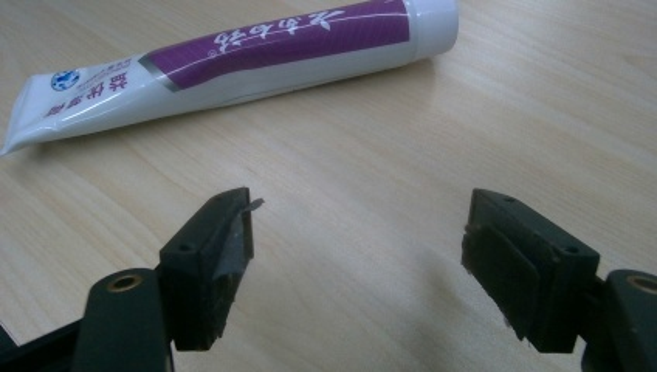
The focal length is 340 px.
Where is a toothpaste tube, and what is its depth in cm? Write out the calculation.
Location: (240, 65)
Opposite edges: (218, 34), (233, 102)
Apparent size = √((233 − 218)² + (102 − 34)²) = 70 px
Real size ≈ 2.8 cm
Distance from the camera = focal length × real size ÷ apparent size = 340 × 2.8 ÷ 70 = 13.6 cm
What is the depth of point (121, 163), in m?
0.15
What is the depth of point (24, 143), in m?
0.14
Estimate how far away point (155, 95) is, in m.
0.14
